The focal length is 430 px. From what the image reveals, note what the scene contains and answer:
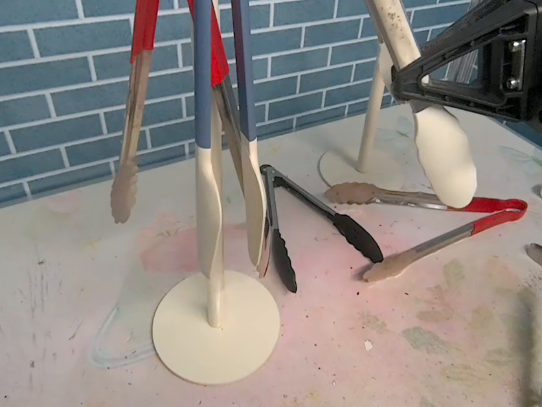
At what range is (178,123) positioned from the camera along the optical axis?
0.72 metres

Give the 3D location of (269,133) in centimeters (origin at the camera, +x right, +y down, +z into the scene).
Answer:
(-0.4, -12.5, 82.7)

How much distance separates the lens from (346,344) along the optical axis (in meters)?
0.48

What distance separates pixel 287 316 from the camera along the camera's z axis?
50.3cm

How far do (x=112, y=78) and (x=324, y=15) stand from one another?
0.37 m

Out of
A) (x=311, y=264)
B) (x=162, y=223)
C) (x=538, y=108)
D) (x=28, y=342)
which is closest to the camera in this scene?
(x=538, y=108)

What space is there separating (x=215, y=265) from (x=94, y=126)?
387 mm

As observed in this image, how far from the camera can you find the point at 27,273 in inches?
20.82

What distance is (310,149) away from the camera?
732 mm

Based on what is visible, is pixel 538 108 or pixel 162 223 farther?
pixel 162 223

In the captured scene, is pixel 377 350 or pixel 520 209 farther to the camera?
pixel 520 209

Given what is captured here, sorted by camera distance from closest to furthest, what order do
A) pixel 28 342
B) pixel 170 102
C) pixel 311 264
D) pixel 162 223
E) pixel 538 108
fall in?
1. pixel 538 108
2. pixel 28 342
3. pixel 311 264
4. pixel 162 223
5. pixel 170 102

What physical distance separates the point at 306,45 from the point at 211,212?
514 mm

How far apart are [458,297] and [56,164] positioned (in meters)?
0.59

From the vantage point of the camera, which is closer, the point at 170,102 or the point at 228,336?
the point at 228,336

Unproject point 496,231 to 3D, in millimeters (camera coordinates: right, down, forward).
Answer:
(328, 37, 621)

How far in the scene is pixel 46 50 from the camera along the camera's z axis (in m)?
0.57

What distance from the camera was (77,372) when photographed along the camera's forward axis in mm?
446

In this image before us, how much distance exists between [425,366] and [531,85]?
318 millimetres

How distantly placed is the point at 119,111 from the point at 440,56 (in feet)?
1.75

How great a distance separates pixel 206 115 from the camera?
0.909 ft

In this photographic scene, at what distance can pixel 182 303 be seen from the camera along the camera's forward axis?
1.650ft

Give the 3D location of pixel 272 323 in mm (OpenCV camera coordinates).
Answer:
(2, 124, 493)
